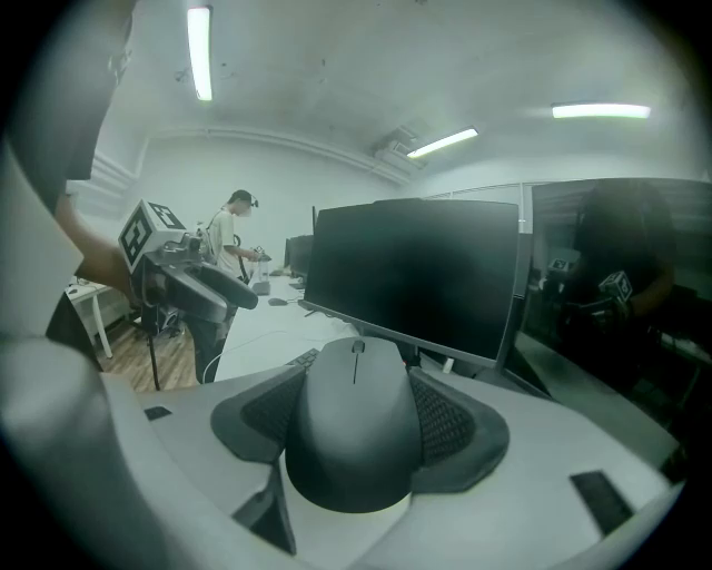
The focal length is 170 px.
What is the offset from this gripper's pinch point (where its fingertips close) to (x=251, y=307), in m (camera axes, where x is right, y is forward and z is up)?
(-0.141, 0.106, 0.023)

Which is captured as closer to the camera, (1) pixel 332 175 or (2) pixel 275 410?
(2) pixel 275 410

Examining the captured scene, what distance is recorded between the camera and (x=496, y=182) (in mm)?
1926

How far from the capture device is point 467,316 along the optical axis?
289 mm

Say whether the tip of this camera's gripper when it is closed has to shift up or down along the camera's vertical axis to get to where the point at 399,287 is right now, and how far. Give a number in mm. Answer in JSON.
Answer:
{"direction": "up", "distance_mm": 50}

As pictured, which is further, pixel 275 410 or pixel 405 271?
pixel 405 271

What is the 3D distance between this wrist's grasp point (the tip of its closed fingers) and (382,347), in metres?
0.030

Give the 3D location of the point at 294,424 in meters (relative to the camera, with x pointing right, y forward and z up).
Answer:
(-0.038, 0.080, -0.083)

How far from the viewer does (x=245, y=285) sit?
8.83 inches

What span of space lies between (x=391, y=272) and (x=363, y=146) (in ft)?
12.360

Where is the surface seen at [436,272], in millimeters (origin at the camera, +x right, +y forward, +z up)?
(163, 326, 29)

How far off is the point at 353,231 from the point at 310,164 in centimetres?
303.3

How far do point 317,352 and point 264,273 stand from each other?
1.376 m

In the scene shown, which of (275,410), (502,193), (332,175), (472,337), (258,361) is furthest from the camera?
(332,175)

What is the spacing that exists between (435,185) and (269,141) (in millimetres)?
3097

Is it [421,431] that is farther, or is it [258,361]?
[258,361]

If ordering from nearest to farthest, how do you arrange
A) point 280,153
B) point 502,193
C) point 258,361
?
point 258,361 → point 502,193 → point 280,153

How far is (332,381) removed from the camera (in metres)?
0.096

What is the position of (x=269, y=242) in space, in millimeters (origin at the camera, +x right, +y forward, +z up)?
(-1407, 2473, 710)

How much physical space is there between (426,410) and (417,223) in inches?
14.11

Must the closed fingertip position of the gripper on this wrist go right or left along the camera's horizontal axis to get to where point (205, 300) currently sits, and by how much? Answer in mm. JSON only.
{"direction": "left", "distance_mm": 145}

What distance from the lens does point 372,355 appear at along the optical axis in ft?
0.372

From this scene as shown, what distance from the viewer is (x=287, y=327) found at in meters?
0.635

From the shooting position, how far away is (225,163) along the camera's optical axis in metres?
1.859

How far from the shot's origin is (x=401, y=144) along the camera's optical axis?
2.465 m

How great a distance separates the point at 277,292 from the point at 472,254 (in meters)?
1.194

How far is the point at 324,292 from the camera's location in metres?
0.493
